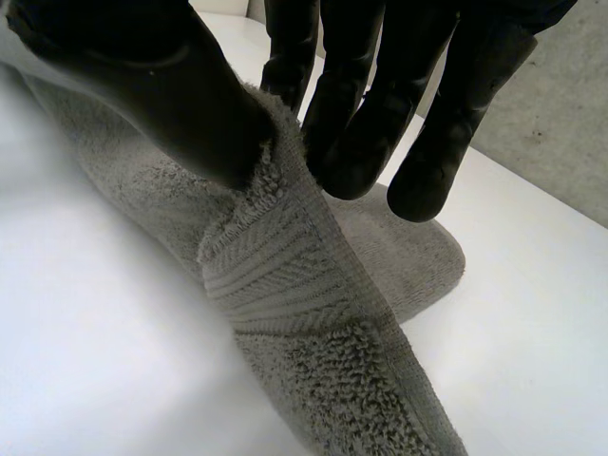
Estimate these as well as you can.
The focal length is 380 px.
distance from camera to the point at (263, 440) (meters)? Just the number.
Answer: 0.205
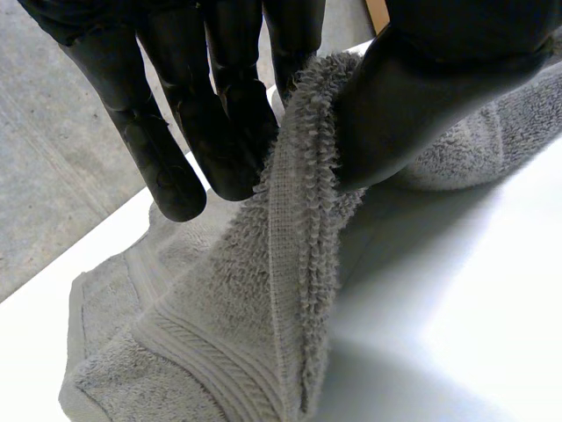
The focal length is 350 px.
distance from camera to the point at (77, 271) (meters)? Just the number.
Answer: 0.461
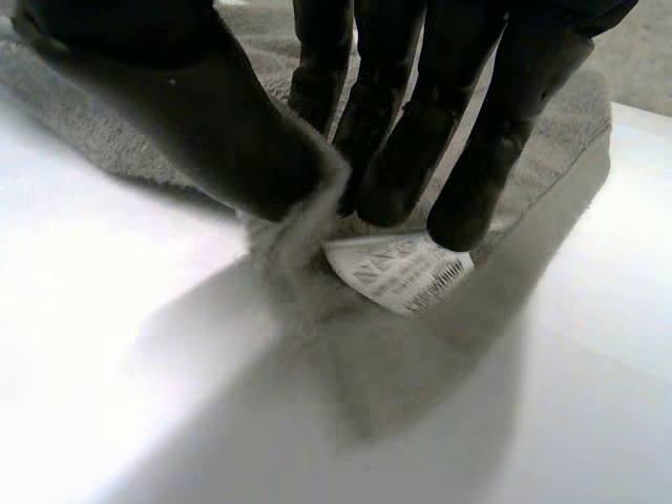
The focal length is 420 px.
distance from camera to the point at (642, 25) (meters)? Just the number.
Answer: 0.492
